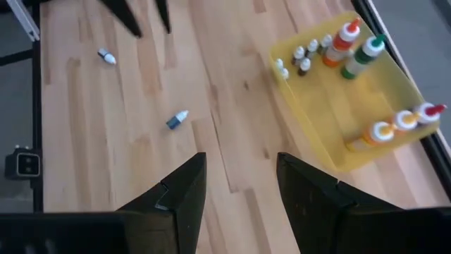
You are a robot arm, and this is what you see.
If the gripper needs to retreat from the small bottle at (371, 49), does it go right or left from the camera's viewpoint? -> left
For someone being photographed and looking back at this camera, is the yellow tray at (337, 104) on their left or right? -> left
